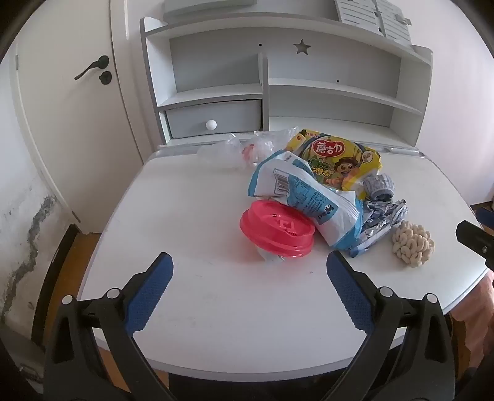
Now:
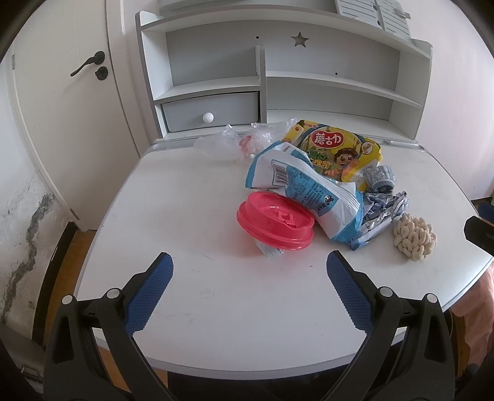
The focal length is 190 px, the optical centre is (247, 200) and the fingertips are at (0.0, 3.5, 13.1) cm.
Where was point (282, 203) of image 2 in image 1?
[283, 212]
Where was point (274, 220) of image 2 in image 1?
[275, 228]
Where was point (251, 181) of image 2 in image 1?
[253, 189]
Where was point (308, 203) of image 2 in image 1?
[309, 211]
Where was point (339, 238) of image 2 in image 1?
[339, 246]
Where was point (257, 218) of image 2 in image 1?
[259, 226]
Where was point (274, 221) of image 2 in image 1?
[275, 229]
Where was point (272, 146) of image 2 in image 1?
[274, 155]
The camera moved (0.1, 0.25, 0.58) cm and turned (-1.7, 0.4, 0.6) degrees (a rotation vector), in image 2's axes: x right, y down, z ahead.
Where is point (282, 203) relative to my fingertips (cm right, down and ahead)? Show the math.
In image 1: (283, 212)
Lens distortion: small
Corrected for the turn = (283, 212) rotated by (1.7, -0.4, -0.6) degrees = (282, 206)
Parallax in y = 206 - 203 = 3 px, too small to triangulate
Estimated depth ≈ 20.2 cm
Right of the camera = (x - centre x) · depth / focal length = (282 - 247) · 20.2 / 190 = 3.7 cm
Down from the camera = (y - centre y) · depth / focal length = (203 - 200) · 20.2 / 190 = 0.3 cm
From the fingertips = (right, down, depth) - fingertips = (3.7, 0.3, 20.2) - (0.0, 3.5, 13.1) = (3.7, -3.2, 7.1) cm
Would the fingertips close on that exact spot? no
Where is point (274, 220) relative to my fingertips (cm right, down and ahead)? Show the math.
In image 1: (275, 228)
Lens distortion: small
Corrected for the turn = (275, 228) rotated by (1.7, -0.4, -0.6) degrees = (274, 222)
Parallax in y = 222 - 220 = 2 px, too small to triangulate
Estimated depth ≈ 16.7 cm
Right of the camera = (x - centre x) · depth / focal length = (274 - 247) · 16.7 / 190 = 2.4 cm
Down from the camera = (y - centre y) · depth / focal length = (220 - 200) · 16.7 / 190 = 1.8 cm
From the fingertips = (right, down, depth) - fingertips = (2.4, 1.8, 16.7) - (0.0, 3.5, 13.1) = (2.4, -1.7, 3.6) cm
Would the fingertips close on that exact spot? no
